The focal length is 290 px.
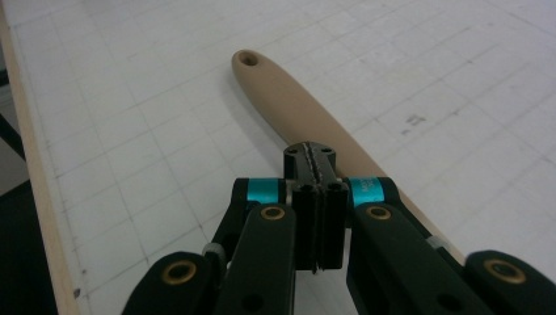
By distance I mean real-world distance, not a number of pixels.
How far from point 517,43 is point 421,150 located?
101mm

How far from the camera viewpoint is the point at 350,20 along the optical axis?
0.181m

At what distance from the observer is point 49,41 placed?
185 mm

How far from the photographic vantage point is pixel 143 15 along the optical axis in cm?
19.5

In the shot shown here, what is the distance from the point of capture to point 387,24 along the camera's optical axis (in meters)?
0.178

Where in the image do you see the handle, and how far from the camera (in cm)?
[289,99], 13.2 cm

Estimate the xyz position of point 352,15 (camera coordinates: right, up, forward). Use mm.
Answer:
(48, 92, 184)

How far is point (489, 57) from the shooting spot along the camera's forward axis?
0.160 m

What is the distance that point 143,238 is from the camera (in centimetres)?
11.7

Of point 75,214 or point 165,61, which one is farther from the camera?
point 165,61

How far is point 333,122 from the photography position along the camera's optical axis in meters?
0.122

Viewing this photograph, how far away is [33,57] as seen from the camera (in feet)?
0.582

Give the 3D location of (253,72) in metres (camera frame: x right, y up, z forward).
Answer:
(-0.012, 0.043, 0.146)

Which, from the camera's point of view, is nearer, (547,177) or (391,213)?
(391,213)

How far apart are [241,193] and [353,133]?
0.253 ft

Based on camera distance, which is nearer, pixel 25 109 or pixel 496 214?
pixel 496 214

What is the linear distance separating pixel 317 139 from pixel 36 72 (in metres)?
0.177

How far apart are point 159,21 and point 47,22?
3.13 inches
